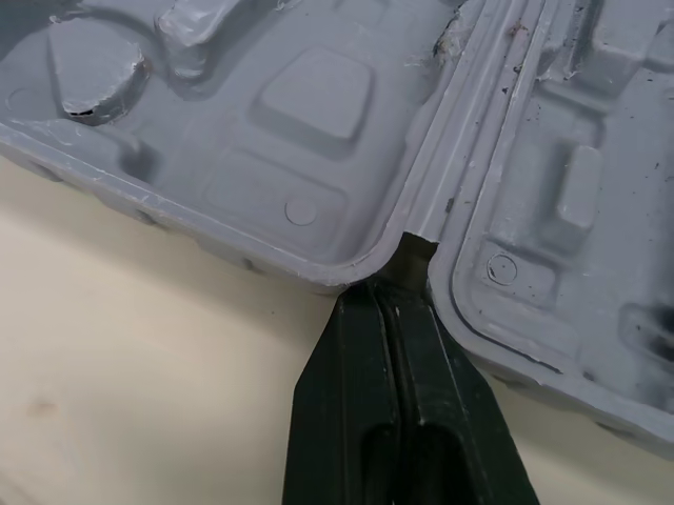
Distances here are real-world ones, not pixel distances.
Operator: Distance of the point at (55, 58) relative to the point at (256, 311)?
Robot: Roughly 0.082 meters.
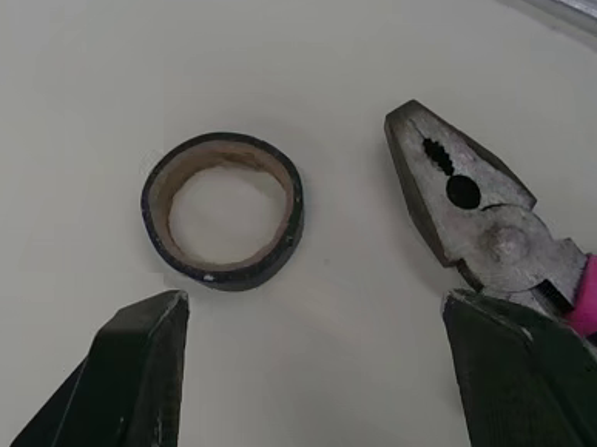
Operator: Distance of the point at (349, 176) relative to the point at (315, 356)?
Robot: Roughly 0.049 meters.
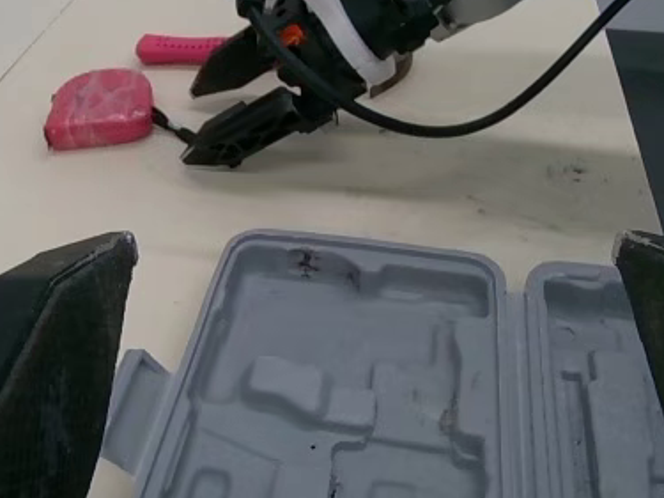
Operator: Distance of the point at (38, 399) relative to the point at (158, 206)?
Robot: Roughly 0.290 meters.
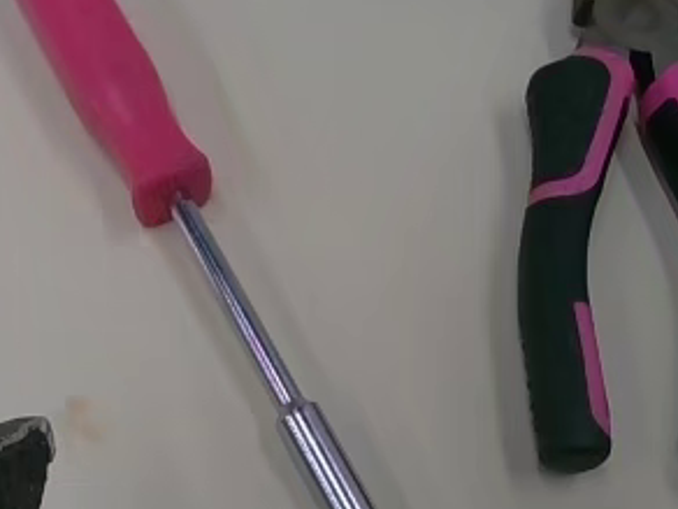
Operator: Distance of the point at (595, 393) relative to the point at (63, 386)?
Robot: Roughly 0.104 meters.
